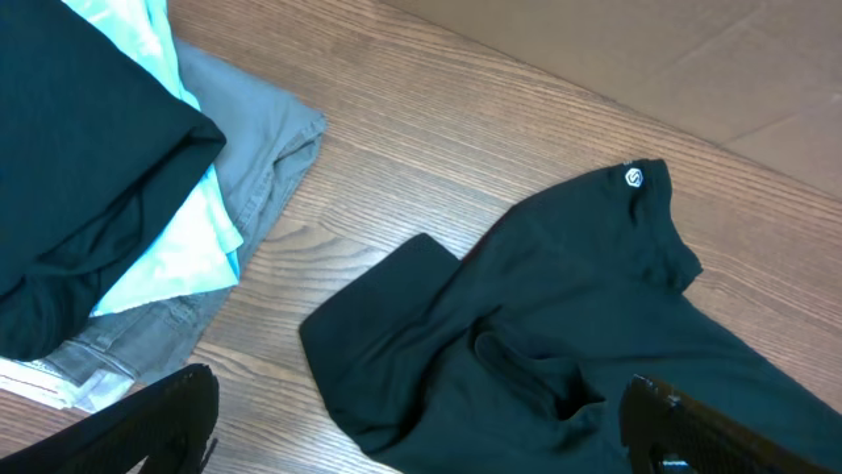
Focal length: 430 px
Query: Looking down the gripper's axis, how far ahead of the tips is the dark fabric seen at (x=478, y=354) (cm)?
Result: approx. 23.1 cm
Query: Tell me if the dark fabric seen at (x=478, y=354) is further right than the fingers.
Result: yes
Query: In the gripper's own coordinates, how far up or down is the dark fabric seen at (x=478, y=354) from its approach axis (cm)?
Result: down by 19.3 cm
